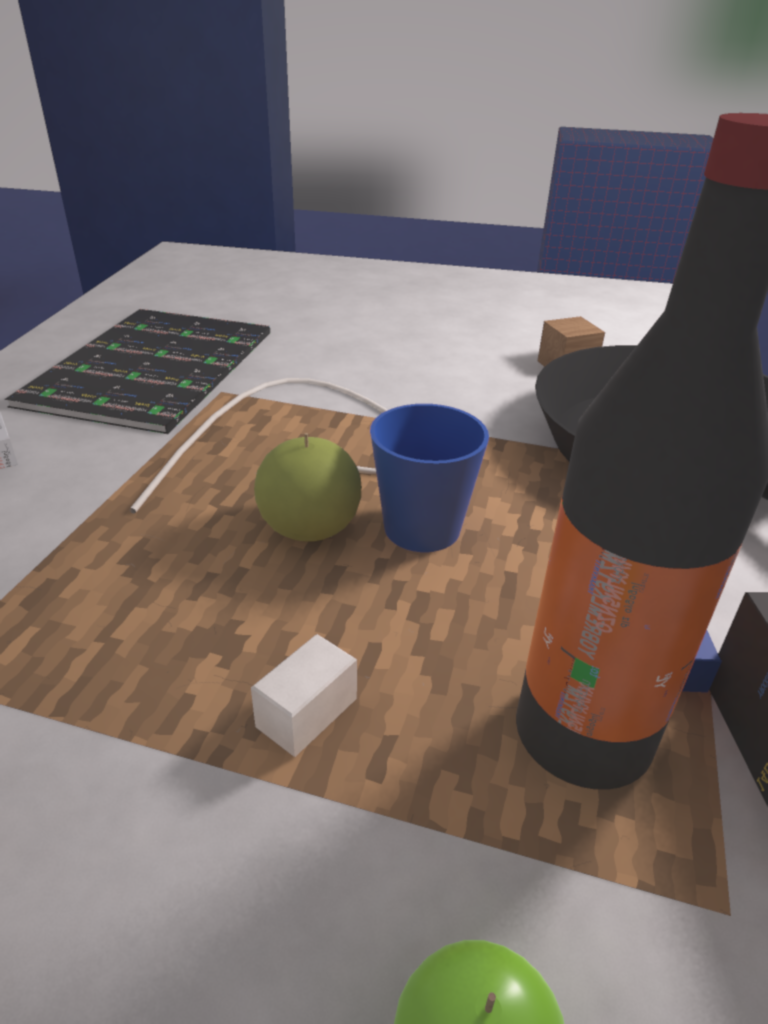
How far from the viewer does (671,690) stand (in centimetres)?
33.4

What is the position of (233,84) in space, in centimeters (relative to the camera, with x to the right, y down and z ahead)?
(-28.2, -80.2, 135.3)

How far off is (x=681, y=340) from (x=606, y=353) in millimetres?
489

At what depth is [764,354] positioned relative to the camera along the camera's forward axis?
3046 mm

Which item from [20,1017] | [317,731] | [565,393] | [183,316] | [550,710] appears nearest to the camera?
[20,1017]

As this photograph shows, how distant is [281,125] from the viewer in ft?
4.78

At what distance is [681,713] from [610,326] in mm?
593

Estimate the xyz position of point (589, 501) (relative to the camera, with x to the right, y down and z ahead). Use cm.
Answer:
(8.2, -0.4, 28.9)

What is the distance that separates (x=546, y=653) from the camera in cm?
34.7

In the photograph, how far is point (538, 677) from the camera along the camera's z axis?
0.36m

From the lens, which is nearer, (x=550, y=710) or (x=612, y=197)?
(x=550, y=710)

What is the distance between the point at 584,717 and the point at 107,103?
60.34 inches

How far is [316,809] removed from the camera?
1.178ft

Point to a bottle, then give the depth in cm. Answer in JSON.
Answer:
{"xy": [657, 494], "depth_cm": 26.6}

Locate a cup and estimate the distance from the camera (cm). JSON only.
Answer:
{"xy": [423, 486], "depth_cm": 47.8}

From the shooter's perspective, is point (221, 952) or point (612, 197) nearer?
point (221, 952)

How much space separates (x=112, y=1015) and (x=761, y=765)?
1.053 ft

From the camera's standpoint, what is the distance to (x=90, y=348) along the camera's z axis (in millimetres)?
769

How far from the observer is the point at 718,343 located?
0.25m
